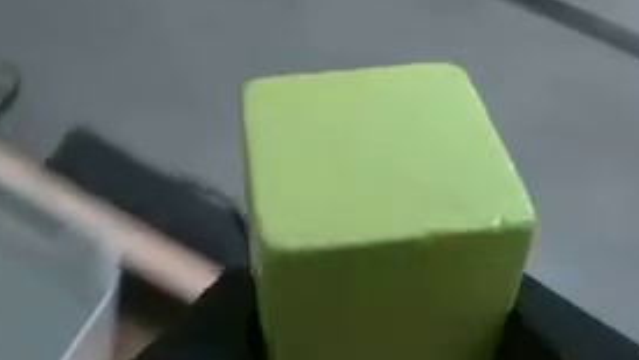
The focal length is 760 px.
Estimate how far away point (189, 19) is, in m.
1.66
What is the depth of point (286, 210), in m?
0.08
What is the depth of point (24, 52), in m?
1.56
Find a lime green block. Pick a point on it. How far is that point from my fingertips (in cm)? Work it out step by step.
Where the fingertips would meet: pixel (370, 297), depth ≈ 10.9 cm
Lime green block: pixel (391, 212), depth ≈ 7.8 cm
Ahead = object depth - fingertip depth = 7.8 - 10.9 = -3.1 cm
Right of the fingertips ≈ -0.1 cm
Down from the fingertips ≈ -1.4 cm
Straight-line distance = sqrt(ahead^2 + right^2 + down^2) = sqrt((-3.1)^2 + (-0.1)^2 + (-1.4)^2) = 3.4 cm
